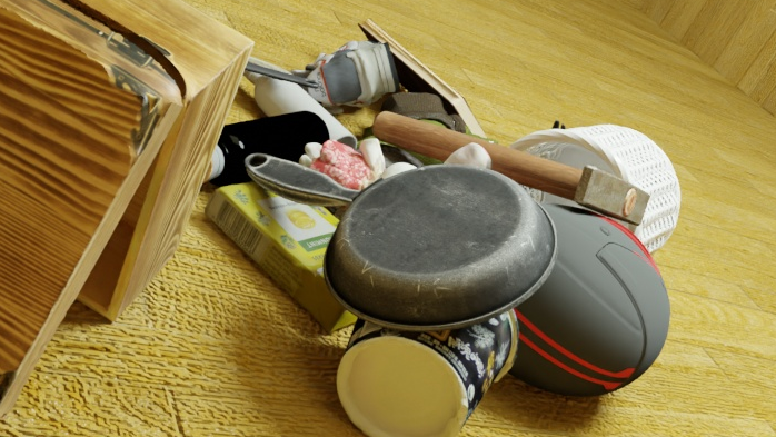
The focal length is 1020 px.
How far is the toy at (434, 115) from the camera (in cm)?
129.2
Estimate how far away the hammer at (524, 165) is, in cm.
107.0
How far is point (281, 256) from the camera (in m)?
0.936
